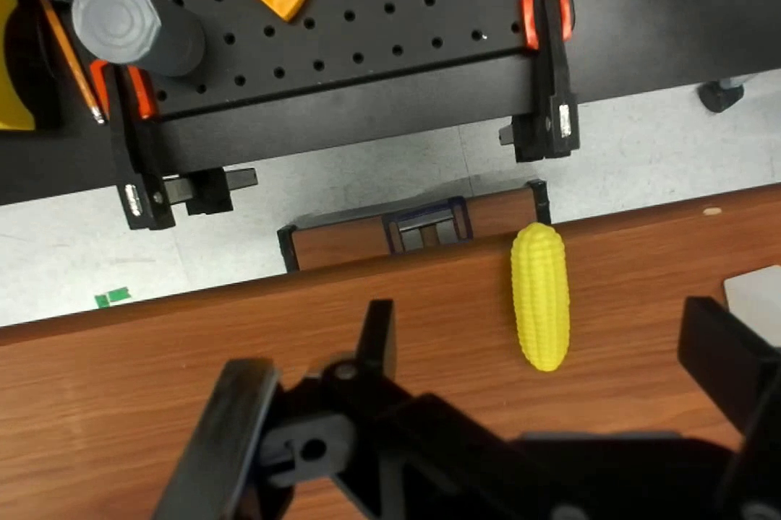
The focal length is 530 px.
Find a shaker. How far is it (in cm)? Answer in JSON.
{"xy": [779, 302], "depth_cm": 29.4}
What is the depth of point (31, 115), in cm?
32.5
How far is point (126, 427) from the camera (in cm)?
34.1
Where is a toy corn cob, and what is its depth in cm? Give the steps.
Pixel: (541, 300)
Opposite edges: (533, 222), (548, 371)
Size in the image = √((548 − 533)² + (371 − 222)²) = 150 px
Real size ≈ 9.3 cm
Depth = focal length × real size ÷ size in the image = 530 × 9.3 ÷ 150 = 32.9 cm
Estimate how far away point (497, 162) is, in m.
1.07
